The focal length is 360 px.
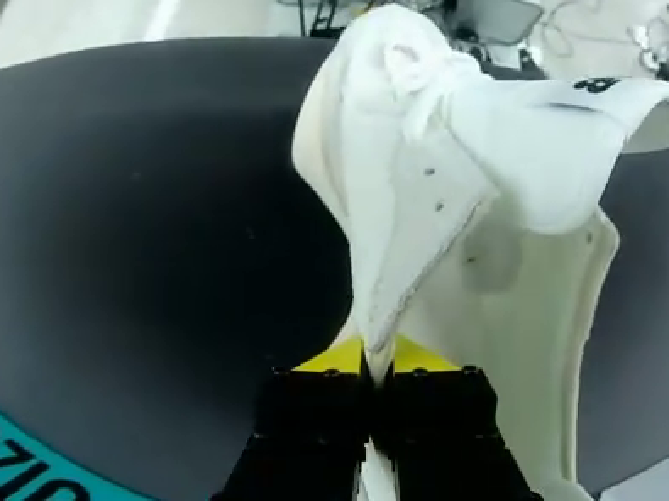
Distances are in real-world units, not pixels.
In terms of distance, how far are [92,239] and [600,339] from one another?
42.1cm

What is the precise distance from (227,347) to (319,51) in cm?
22.5

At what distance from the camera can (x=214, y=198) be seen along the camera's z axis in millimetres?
238

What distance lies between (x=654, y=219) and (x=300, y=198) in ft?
1.043

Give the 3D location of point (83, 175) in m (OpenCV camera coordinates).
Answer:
(-0.212, -0.052, 0.241)

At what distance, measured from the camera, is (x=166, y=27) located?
42.02 inches

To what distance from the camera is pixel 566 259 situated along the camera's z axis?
14.2 centimetres

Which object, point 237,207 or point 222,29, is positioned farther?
point 222,29

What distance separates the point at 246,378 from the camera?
0.775ft

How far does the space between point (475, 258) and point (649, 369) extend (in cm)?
27.5

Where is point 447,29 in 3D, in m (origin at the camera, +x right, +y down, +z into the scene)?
(0.325, -0.648, 0.871)

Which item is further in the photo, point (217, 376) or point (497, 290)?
point (217, 376)

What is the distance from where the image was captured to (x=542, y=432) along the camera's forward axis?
137mm

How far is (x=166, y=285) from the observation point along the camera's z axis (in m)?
0.238

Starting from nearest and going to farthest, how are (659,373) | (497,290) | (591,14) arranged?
(497,290) < (659,373) < (591,14)

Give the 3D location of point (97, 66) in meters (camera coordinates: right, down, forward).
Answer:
(-0.226, -0.154, 0.243)

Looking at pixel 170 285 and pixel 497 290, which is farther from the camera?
pixel 170 285

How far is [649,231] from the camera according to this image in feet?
0.766

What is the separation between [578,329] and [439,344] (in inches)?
2.76

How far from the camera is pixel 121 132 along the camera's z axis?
241 mm

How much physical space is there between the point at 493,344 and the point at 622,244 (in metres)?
0.193

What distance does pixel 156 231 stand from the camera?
9.40 inches

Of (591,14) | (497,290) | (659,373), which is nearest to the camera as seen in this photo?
(497,290)
